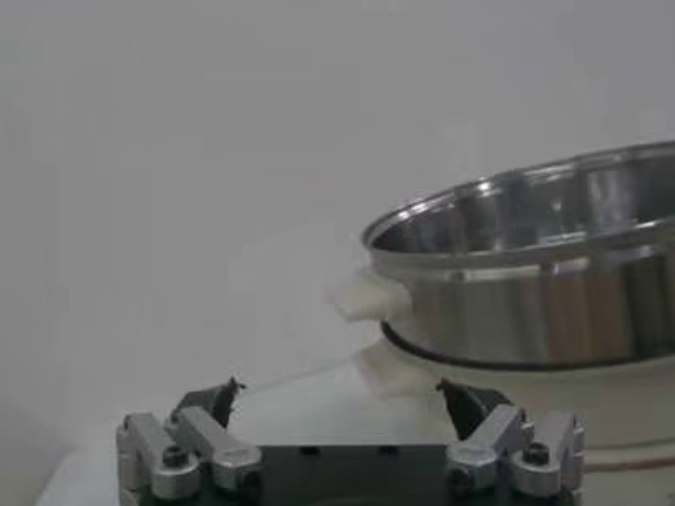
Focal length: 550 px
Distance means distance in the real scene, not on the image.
Any idea how far the spot at column 544, row 0 is from the spot at column 488, row 160? Answer in a sentence.
=> The distance of the spot at column 544, row 0 from the spot at column 488, row 160 is about 21.4 cm.
i need the depth for the spot at column 488, row 160
Answer in a sentence.
=> Measured from the camera, the spot at column 488, row 160 is 74.6 cm away.
How much distance lies between the spot at column 85, row 387 and the spot at column 211, row 78, point to point? Answer in a sentence.
=> The 3D distance between the spot at column 85, row 387 and the spot at column 211, row 78 comes to 42.0 cm.
Give the depth of the spot at column 95, row 161 relative to the camera. Answer in a sentence.
=> The estimated depth of the spot at column 95, row 161 from the camera is 63.7 cm.
